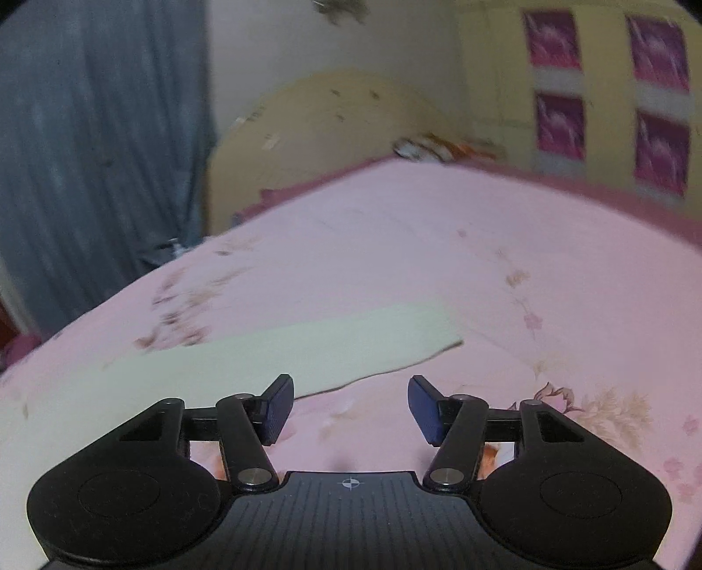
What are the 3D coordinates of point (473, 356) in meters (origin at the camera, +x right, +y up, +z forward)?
(0.101, -0.044, 0.256)

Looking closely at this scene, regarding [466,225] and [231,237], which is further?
[231,237]

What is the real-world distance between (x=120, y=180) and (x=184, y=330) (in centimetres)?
131.5

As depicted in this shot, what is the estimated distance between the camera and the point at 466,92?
1.957m

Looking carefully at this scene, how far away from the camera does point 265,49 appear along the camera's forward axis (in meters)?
1.262

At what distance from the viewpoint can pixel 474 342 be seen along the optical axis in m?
0.267

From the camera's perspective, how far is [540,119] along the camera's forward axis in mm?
1644

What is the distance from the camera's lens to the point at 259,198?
5.256ft

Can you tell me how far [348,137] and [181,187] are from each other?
95.7cm

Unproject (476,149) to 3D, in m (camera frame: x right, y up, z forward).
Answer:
(0.914, 1.131, 2.076)

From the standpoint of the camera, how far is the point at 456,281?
33.9 centimetres

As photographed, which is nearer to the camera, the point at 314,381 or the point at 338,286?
the point at 314,381

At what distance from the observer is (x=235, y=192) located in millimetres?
1522

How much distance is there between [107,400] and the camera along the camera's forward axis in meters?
0.301

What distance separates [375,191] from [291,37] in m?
1.424

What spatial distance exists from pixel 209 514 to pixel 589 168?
7.578 ft

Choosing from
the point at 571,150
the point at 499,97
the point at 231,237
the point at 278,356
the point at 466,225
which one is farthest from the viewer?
the point at 499,97

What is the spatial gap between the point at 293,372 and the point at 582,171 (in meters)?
2.206

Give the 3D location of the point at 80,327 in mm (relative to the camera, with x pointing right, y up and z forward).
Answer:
(-512, -45, 455)

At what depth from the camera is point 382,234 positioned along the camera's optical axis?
461 millimetres

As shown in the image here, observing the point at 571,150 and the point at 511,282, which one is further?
the point at 571,150

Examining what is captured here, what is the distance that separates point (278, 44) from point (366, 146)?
807 millimetres

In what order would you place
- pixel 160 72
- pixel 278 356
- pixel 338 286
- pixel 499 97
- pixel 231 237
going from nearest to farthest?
pixel 278 356
pixel 338 286
pixel 231 237
pixel 160 72
pixel 499 97
